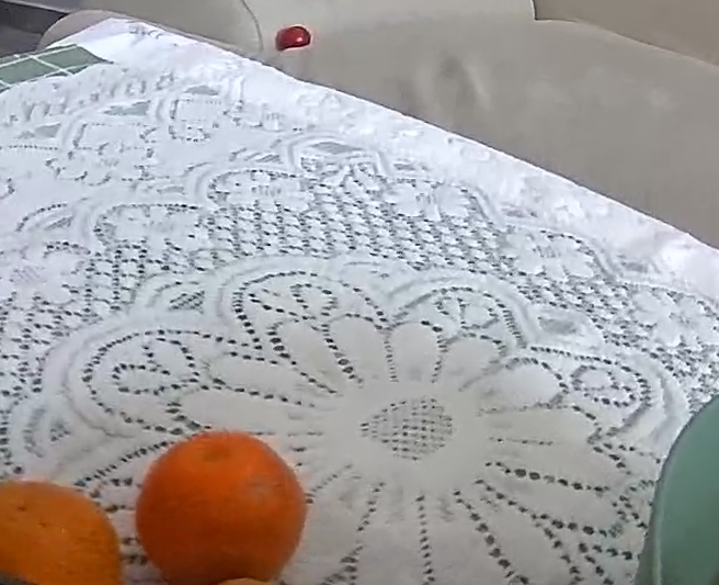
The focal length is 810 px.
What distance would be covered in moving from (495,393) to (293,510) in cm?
12.2

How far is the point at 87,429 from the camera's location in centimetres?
25.7

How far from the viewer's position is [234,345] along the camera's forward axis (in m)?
0.31

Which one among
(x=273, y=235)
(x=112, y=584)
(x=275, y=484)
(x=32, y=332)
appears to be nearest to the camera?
(x=112, y=584)

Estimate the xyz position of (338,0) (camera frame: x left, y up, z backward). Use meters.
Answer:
(0.019, 0.336, -0.902)

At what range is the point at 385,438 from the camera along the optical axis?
0.27 meters

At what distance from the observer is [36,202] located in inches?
15.81

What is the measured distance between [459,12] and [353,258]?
2.556ft

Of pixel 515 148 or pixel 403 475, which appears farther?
pixel 515 148

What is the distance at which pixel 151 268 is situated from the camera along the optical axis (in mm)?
351

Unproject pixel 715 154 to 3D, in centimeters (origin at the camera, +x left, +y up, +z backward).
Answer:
(-28.8, 12.1, -62.1)

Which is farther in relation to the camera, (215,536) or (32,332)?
(32,332)

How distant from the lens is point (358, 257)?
0.39m

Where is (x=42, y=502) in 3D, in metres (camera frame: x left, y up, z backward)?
(0.075, -0.048, -0.179)

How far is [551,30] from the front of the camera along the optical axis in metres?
0.94

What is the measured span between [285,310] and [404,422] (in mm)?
81

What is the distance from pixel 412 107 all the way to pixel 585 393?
1.253 ft

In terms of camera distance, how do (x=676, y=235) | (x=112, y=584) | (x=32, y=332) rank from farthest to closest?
1. (x=676, y=235)
2. (x=32, y=332)
3. (x=112, y=584)

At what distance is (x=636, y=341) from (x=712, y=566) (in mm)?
171

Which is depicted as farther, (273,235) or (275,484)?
(273,235)

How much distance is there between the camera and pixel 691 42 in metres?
1.09

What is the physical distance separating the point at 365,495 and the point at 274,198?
0.22 metres

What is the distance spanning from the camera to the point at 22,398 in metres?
0.27
